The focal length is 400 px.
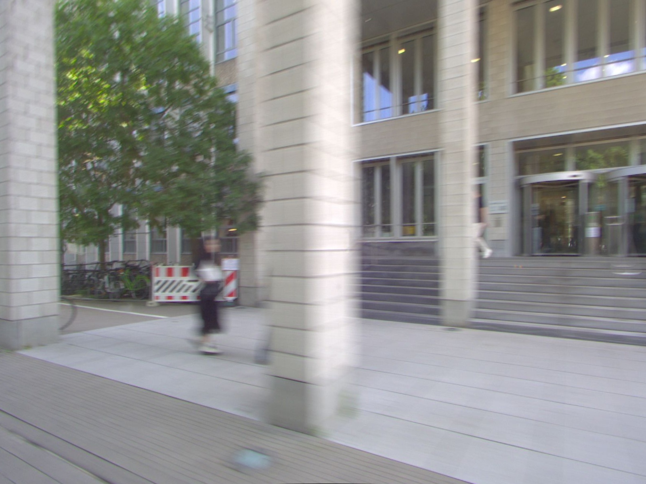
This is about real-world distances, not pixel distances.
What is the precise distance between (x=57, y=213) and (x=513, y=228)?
12.4 m

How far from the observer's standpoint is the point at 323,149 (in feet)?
10.3

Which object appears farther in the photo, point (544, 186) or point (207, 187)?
point (544, 186)

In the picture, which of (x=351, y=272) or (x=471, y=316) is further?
(x=471, y=316)

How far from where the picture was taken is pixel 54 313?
638cm

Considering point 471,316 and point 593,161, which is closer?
point 471,316

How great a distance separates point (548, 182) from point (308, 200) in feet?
39.2

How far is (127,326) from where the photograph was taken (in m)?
7.83

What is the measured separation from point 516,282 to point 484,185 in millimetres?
5088

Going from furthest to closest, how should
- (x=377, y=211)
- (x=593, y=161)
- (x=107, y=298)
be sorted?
(x=593, y=161) > (x=377, y=211) > (x=107, y=298)

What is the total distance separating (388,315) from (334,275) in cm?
550

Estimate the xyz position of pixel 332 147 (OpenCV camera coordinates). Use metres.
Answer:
(0.07, -0.74, 3.25)

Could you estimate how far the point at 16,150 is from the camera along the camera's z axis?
599cm

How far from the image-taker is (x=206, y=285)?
17.8ft

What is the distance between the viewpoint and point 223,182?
10138 mm

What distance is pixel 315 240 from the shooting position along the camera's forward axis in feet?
10.1

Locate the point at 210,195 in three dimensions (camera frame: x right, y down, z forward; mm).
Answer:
(-2708, -1074, 9577)

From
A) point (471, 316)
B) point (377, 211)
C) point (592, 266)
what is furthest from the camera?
point (377, 211)

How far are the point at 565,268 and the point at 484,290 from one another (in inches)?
73.2

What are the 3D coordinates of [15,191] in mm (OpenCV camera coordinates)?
(-4596, -724, 5986)

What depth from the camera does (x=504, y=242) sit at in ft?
40.2

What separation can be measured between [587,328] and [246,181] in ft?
26.3

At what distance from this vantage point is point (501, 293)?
8.32 meters
